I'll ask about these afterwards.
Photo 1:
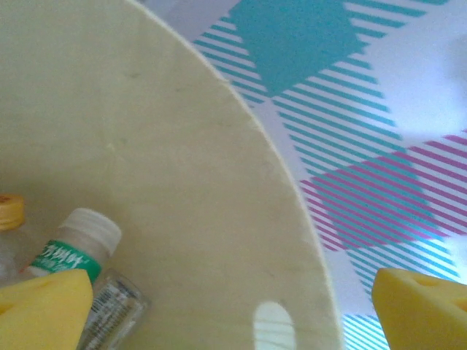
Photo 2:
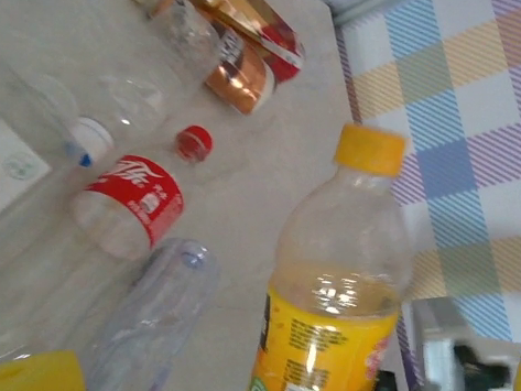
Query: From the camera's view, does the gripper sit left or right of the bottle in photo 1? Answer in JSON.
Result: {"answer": "right"}
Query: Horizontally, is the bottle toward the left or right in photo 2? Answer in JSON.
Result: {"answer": "right"}
